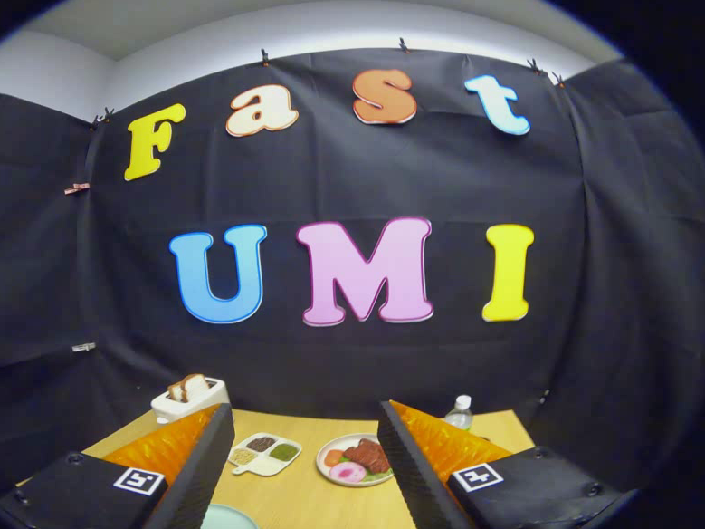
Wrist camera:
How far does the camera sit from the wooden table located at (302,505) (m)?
around 0.372 metres
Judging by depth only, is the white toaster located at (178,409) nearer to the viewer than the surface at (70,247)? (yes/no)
yes
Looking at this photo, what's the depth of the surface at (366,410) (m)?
around 0.795 metres
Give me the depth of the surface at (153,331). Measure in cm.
around 82.9 centimetres
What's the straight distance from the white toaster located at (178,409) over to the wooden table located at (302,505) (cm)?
around 38.1 centimetres
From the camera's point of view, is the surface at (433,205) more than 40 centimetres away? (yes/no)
yes
